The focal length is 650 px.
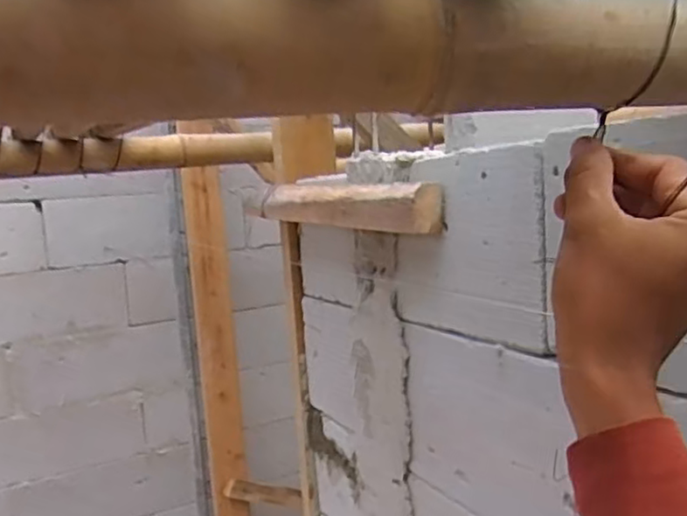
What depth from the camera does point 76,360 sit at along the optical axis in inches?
74.67

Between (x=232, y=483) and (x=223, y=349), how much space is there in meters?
0.402

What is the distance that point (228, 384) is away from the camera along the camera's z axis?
1.953 m

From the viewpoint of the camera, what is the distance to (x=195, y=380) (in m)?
2.003

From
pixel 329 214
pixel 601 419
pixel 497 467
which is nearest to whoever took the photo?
pixel 601 419

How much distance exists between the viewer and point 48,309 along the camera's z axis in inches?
73.09

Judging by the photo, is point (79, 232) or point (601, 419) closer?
point (601, 419)

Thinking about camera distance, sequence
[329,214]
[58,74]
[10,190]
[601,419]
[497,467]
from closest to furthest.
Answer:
1. [58,74]
2. [601,419]
3. [497,467]
4. [329,214]
5. [10,190]

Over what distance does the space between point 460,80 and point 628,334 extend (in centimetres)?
14.1

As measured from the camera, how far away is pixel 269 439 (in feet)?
6.820

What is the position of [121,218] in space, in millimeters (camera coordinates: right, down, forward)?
(-650, -117, 1897)

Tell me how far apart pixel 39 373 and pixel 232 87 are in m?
1.839

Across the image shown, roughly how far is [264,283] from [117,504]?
0.817 m

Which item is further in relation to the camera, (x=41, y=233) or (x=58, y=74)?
(x=41, y=233)

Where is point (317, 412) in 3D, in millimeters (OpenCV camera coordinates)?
(-46, 274, 1148)

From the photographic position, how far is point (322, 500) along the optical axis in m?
1.166

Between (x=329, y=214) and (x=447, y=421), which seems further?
(x=329, y=214)

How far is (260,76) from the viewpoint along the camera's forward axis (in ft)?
0.864

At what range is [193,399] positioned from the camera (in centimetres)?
203.9

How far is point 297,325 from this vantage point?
3.786 feet

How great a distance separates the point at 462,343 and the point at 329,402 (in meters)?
0.427

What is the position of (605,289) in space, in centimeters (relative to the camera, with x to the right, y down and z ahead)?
(12.4, 1.5, 30.7)

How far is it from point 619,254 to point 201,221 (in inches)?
64.92
